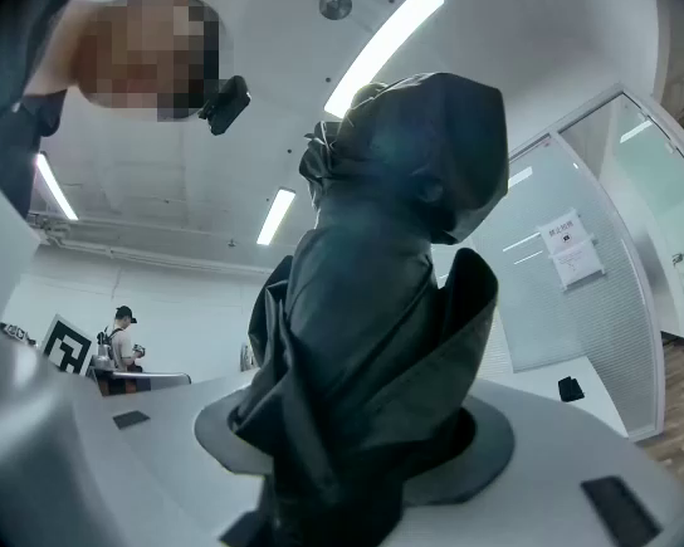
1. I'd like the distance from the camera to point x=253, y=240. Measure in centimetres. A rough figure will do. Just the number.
317
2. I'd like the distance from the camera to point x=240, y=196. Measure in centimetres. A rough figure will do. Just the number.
280
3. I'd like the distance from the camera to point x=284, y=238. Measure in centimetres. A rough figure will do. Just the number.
373
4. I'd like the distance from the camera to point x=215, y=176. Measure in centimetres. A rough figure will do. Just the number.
237
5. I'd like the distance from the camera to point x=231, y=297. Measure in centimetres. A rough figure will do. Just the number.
328
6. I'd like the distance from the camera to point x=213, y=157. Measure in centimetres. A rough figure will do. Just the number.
210
